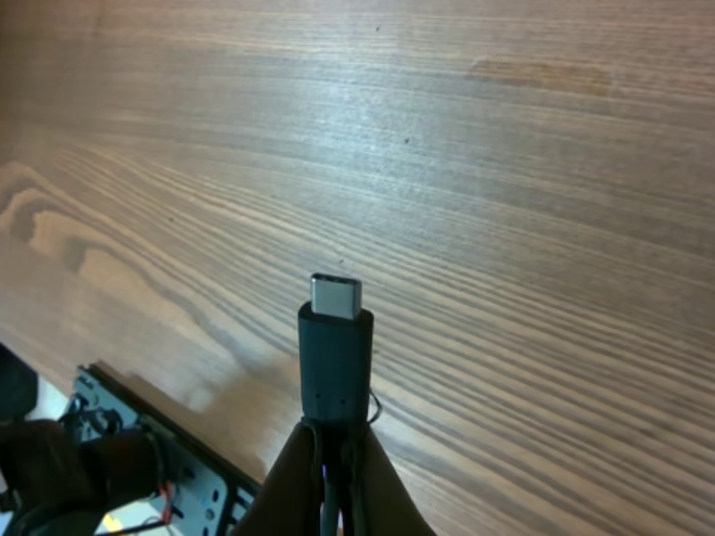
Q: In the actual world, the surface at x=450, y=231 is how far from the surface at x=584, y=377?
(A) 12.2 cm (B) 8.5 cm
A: A
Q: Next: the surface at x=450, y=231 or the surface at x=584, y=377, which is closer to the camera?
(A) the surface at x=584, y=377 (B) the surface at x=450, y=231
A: A
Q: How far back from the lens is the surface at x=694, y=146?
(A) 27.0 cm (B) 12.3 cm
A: A
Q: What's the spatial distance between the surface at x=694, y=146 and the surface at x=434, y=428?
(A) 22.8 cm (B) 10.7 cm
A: A
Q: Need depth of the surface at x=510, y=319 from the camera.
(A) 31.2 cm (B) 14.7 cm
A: A
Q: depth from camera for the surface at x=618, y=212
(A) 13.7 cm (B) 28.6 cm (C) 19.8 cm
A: B
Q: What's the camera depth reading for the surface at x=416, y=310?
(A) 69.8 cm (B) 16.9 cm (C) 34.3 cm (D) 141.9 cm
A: C
